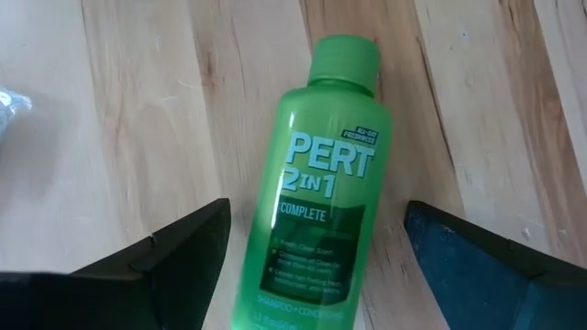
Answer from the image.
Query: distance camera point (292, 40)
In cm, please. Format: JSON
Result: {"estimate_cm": 11.0}
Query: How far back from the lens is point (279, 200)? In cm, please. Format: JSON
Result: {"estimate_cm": 8.3}
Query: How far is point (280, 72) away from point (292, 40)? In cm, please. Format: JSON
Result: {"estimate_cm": 1.3}
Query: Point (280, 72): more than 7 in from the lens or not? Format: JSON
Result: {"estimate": false}
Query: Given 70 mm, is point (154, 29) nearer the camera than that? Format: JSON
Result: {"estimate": false}
